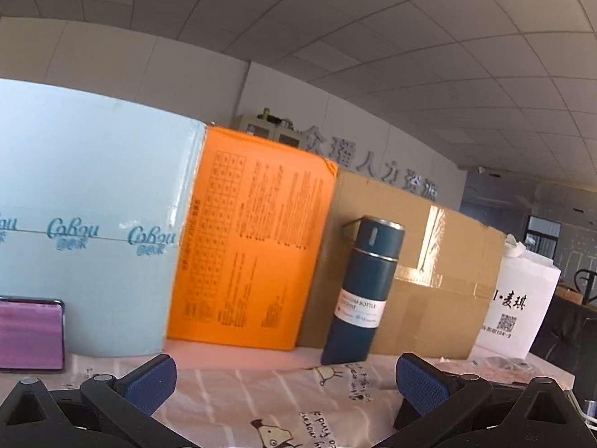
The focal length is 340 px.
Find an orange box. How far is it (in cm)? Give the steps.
Location: (250, 253)
Opposite edges: (224, 344), (275, 142)
Span in the image = sqrt((275 - 224)^2 + (344 - 142)^2) = 208 px
Real span ≈ 28.5 cm
Distance from the camera = focal length * real span / span in the image = 340 * 28.5 / 208 = 46.6 cm
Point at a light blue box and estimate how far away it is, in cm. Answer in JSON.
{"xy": [50, 216], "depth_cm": 26.2}
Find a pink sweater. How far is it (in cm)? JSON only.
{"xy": [495, 373], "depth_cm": 52.2}
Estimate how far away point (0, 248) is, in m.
0.234
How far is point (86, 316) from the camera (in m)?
0.311
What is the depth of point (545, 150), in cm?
323.7
